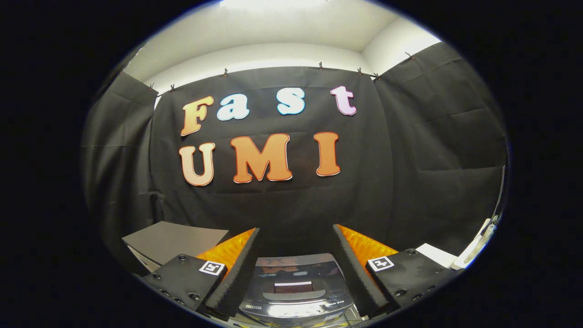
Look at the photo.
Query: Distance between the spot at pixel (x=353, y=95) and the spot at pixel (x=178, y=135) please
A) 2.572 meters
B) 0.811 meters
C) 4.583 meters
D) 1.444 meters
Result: D
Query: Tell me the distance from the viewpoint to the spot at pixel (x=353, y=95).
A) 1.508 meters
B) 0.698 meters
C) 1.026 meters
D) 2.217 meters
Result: C
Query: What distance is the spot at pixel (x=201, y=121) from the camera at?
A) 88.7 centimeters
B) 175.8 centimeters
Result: A
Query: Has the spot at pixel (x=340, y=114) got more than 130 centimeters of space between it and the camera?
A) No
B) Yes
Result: A
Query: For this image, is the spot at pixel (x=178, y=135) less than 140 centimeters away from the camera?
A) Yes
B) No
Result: A
